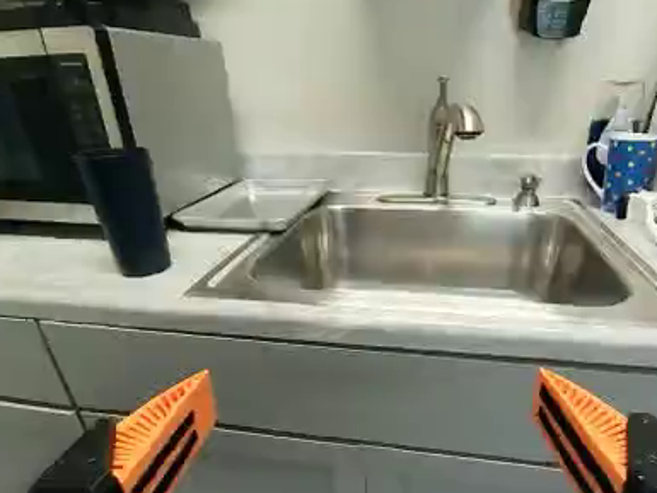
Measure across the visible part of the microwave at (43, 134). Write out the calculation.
True span: about 29.8 cm
Edges: (39, 30), (47, 223)
Apparent span = sqrt((47 - 39)^2 + (223 - 30)^2) = 193 px
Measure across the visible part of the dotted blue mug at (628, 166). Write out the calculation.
True span: about 11.7 cm
Edges: (610, 134), (640, 188)
Apparent span = sqrt((640 - 610)^2 + (188 - 134)^2) = 62 px
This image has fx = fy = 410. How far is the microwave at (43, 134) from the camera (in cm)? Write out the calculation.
Distance from the camera = focal length * true span / apparent span = 410 * 29.8 / 193 = 63.3 cm
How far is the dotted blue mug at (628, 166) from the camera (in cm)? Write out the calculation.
Distance from the camera = focal length * true span / apparent span = 410 * 11.7 / 62 = 77.4 cm
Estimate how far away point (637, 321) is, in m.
0.460
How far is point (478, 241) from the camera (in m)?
0.869
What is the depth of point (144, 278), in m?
0.578
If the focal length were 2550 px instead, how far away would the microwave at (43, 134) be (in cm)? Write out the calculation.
Distance from the camera = focal length * true span / apparent span = 2550 * 29.8 / 193 = 393.7 cm
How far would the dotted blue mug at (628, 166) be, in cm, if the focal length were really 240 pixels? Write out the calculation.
Distance from the camera = focal length * true span / apparent span = 240 * 11.7 / 62 = 45.3 cm
